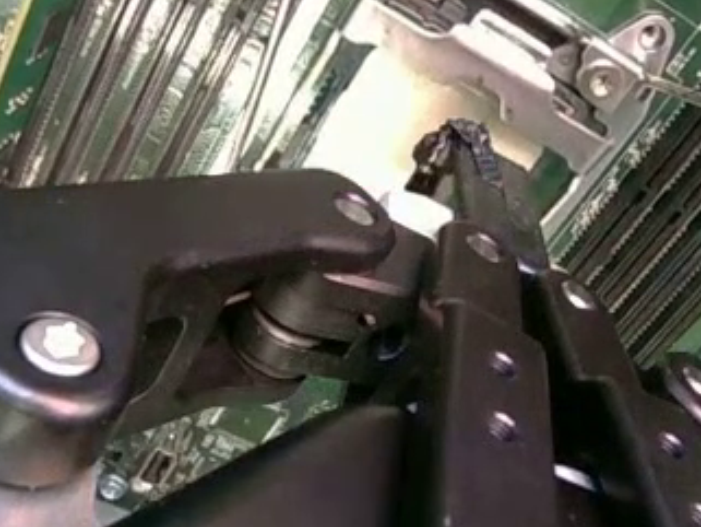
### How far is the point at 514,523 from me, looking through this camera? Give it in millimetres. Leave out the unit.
73

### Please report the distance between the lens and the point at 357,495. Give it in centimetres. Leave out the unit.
7.9

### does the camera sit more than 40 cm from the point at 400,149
nope

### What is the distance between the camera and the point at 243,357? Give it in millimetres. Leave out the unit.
115

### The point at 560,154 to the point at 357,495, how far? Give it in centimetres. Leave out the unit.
11.6

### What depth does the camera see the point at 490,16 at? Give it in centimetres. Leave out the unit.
17.3

